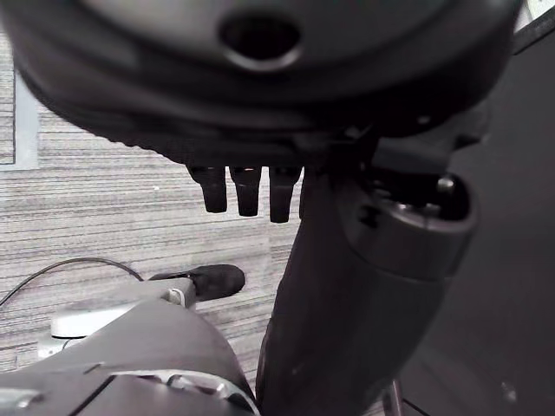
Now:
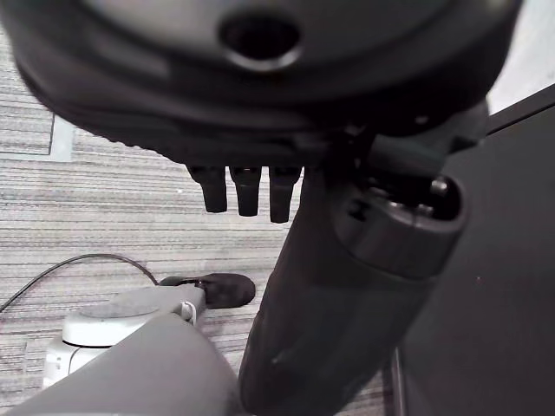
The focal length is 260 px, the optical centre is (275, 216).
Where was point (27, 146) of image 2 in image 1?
hidden
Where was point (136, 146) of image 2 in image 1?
on the gripper
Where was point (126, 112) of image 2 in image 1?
on the gripper
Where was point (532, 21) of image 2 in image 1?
out of view
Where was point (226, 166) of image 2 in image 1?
on the gripper
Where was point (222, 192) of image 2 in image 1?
on the gripper
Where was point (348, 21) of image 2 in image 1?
on the gripper
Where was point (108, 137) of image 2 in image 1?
on the gripper
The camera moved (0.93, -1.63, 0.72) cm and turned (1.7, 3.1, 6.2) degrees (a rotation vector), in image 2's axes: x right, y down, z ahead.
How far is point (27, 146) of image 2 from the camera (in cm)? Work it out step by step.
In image 1: hidden, so can't triangulate
Depth by eye: about 22.0 cm
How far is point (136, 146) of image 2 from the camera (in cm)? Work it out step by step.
In image 1: it moves with the camera, so can't triangulate
Depth by eye: about 5.3 cm
